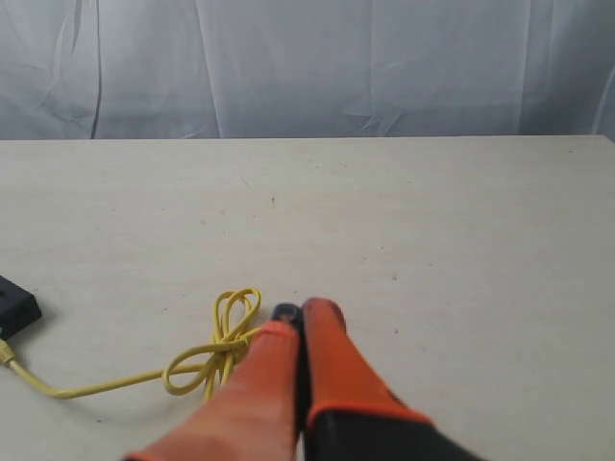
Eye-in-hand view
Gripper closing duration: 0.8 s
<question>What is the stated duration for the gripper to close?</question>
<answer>0.8 s</answer>
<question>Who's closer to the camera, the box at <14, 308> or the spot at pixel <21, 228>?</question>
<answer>box at <14, 308></answer>
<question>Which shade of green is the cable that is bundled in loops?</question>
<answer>It is yellow, not green.</answer>
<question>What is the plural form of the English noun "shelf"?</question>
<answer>Shelves</answer>
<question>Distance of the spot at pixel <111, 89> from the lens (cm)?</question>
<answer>76.8</answer>
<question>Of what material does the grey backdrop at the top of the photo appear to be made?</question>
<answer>Fabric or plastic sheeting</answer>
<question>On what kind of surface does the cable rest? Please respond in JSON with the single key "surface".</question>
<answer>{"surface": "table"}</answer>
